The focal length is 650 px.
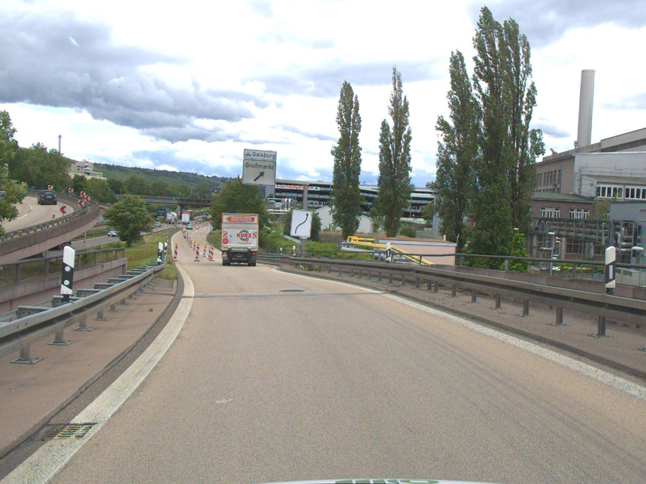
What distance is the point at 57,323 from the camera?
7681 millimetres

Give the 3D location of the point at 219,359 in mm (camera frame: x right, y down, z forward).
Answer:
(-1341, 1451, 8515)

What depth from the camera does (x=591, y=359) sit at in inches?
316

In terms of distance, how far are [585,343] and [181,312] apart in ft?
27.2

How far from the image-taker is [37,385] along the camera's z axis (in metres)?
6.56

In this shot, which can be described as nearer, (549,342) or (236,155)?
(549,342)

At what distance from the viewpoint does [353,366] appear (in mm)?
7891

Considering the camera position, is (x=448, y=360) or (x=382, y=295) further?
(x=382, y=295)

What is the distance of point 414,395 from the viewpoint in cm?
639

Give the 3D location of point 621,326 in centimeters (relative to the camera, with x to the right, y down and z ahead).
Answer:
(491, 132, 1053)

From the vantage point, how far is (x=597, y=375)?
7093 mm

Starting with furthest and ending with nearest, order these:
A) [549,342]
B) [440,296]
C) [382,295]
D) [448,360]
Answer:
[382,295]
[440,296]
[549,342]
[448,360]

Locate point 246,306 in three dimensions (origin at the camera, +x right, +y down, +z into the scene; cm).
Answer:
(-175, 141, 1503)

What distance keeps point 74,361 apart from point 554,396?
550 centimetres

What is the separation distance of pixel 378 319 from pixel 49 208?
65.2 metres

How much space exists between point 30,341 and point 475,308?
9.17m

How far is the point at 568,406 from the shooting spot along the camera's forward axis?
587 centimetres

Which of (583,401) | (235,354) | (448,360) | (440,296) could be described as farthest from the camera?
(440,296)

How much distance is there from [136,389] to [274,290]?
12.7 metres

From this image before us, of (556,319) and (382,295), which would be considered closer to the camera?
(556,319)

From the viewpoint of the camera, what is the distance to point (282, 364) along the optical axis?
317 inches

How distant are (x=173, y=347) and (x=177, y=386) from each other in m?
2.49

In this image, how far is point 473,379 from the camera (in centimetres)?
697
